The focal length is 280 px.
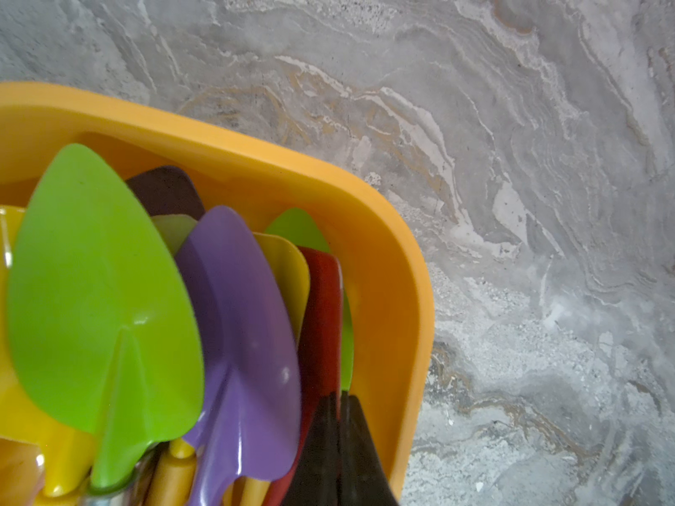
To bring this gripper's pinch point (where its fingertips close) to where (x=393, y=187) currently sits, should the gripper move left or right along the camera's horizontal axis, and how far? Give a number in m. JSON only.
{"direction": "right", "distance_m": 0.030}

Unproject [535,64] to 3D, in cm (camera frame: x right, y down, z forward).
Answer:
(12.0, -10.7, 16.9)

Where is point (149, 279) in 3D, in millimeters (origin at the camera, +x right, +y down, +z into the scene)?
(-51, 7, 78)

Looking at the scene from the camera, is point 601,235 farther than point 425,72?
Yes

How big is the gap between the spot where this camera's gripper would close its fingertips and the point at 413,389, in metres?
0.025

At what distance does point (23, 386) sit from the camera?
0.090 m

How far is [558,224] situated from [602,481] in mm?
173

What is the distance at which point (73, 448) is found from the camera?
9.4cm

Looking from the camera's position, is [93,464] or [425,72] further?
[425,72]

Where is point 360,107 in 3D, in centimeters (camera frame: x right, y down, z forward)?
(1.2, -7.4, 15.4)

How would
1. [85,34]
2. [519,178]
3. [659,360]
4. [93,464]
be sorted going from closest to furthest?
1. [93,464]
2. [85,34]
3. [519,178]
4. [659,360]

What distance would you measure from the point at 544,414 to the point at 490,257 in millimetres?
108

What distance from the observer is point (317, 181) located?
0.088m

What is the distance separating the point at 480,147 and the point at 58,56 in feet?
0.718

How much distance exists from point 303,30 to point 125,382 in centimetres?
16.4

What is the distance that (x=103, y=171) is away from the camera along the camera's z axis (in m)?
0.073

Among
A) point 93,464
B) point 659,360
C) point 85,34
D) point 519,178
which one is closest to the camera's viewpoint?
point 93,464

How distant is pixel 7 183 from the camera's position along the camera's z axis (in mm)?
93

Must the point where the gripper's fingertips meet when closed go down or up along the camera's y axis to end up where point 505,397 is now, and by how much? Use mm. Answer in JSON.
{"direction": "down", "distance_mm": 37}

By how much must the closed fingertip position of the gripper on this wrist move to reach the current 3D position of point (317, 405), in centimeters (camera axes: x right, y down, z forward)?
(-0.8, -0.1, 0.1)

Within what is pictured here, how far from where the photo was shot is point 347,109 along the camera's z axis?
0.153 m

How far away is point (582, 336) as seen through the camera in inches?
7.38

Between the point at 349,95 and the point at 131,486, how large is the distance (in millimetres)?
179

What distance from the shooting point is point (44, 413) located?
0.094 m

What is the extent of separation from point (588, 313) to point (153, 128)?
0.254m

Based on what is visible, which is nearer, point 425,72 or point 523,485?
point 425,72

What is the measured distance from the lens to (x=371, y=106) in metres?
0.155
